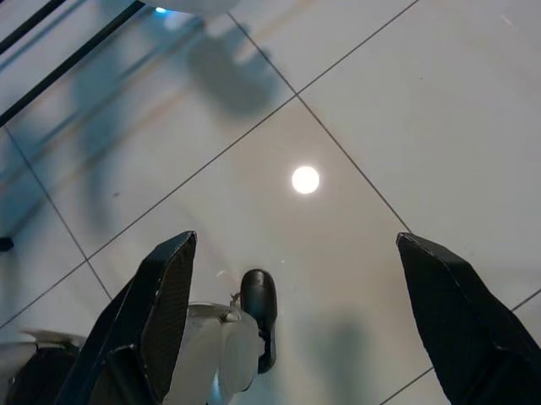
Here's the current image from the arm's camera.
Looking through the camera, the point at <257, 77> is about 0.708 metres away.
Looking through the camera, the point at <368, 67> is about 0.671 metres away.
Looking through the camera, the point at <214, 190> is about 0.679 metres away.
